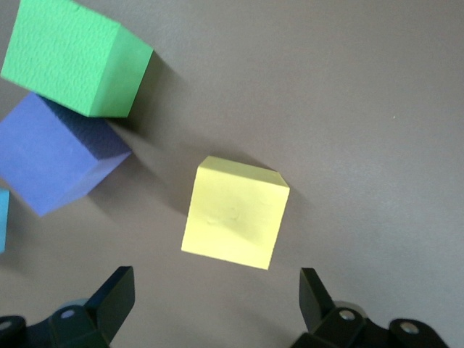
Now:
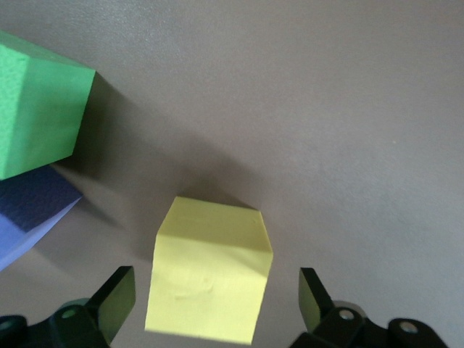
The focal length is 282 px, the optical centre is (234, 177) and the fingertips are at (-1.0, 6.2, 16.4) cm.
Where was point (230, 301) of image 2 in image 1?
[252, 228]
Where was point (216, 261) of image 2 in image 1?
[243, 192]
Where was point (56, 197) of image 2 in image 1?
[115, 146]
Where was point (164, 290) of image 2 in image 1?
[200, 215]
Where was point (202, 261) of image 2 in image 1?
[232, 192]
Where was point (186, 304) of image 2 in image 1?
[216, 229]
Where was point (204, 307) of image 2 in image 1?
[231, 232]
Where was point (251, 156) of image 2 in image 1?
[272, 124]
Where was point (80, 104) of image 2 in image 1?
[140, 74]
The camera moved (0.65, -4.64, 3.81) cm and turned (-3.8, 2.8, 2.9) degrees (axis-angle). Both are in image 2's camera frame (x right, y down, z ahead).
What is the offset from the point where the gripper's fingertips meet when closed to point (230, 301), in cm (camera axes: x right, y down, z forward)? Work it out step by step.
In image 1: (252, 228)
Lens distortion: small
With the camera's turn undone = (252, 228) rotated by (3.8, -2.8, -2.9) degrees = (240, 208)
Disparity in y = 208 − 301 = -93 px
Pixels from centre = 208 − 177 = 31 px
Depth = (focal length × move down − pixels from centre × move ahead) ÷ disparity = (282 × (-4.64) − 31 × 3.81) ÷ (-93) = (-1308.48 − 118.11) ÷ (-93) = -1426.59 ÷ (-93) = 15.3 cm
Right of the camera = (x − centre x) × depth ÷ focal length = (230 − 234) × 15.3 ÷ 282 = -0.2 cm
Down from the camera = (y − centre y) × depth ÷ focal length = (301 − 177) × 15.3 ÷ 282 = 6.7 cm
From the fingertips = (right, down, depth) − fingertips = (-0.2, 6.7, 15.3) − (-1.0, 6.2, 16.4) = (0.8, 0.5, -1.1) cm
If I closed now, would that point be between the fingertips? yes
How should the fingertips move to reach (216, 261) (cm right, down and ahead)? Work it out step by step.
In image 1: (243, 192)
Lens distortion: small
With the camera's turn undone = (243, 192) rotated by (3.8, -2.8, -2.9) degrees = (229, 173)
Disparity in y = 173 − 261 = -88 px
Pixels from centre = 173 − 177 = -4 px
Depth = (focal length × move down − pixels from centre × move ahead) ÷ disparity = (282 × (-4.64) − (-4) × 3.81) ÷ (-88) = (-1308.48 − (-15.24)) ÷ (-88) = -1293.24 ÷ (-88) = 14.7 cm
Right of the camera = (x − centre x) × depth ÷ focal length = (216 − 234) × 14.7 ÷ 282 = -0.9 cm
Down from the camera = (y − centre y) × depth ÷ focal length = (261 − 177) × 14.7 ÷ 282 = 4.4 cm
From the fingertips = (right, down, depth) − fingertips = (-0.9, 4.4, 14.7) − (-1.0, 6.2, 16.4) = (0.1, -1.8, -1.7) cm
If I closed now, would that point be between the fingertips? no
